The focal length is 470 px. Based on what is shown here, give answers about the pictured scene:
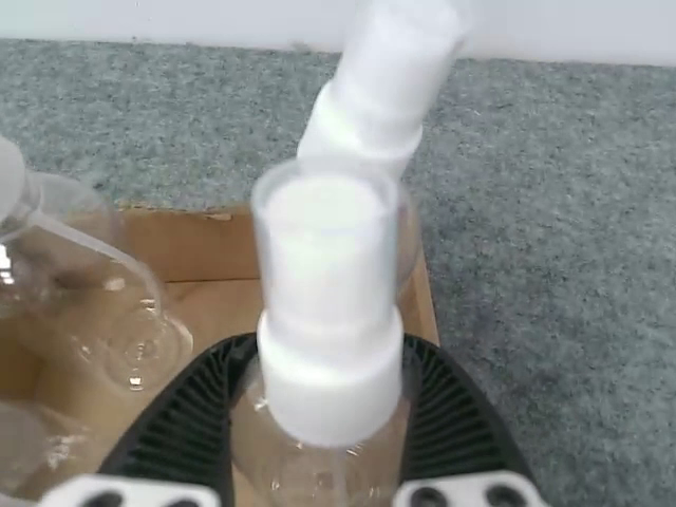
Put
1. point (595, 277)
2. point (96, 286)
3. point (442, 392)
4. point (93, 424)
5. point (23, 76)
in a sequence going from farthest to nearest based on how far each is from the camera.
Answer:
point (23, 76), point (595, 277), point (96, 286), point (93, 424), point (442, 392)

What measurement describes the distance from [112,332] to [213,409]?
0.418 feet

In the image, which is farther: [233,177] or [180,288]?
[233,177]

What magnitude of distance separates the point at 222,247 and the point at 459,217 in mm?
121

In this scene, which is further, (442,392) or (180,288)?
(180,288)

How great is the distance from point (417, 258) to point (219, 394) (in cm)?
10.0

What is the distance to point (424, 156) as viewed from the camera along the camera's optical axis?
26.8 centimetres

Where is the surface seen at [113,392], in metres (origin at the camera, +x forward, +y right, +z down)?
(0.189, -0.093, 0.055)

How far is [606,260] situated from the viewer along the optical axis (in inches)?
9.31

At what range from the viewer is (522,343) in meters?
0.211

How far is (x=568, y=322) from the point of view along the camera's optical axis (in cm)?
21.8

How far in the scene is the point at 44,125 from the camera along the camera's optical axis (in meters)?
0.262

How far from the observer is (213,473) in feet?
0.269

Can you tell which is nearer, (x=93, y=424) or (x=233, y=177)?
(x=93, y=424)

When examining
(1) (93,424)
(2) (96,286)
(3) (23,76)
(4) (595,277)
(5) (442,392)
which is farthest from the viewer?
(3) (23,76)

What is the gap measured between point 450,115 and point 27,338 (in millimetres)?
241

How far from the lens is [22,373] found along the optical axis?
180 mm

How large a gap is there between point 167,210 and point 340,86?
0.338ft

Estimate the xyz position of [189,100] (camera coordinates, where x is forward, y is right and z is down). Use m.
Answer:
(0.277, -0.092, -0.089)

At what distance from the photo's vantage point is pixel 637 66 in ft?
1.031

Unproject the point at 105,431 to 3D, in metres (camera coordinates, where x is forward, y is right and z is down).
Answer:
(0.182, -0.093, 0.068)

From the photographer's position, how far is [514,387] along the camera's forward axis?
7.85 inches

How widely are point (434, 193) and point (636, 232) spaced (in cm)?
10.5
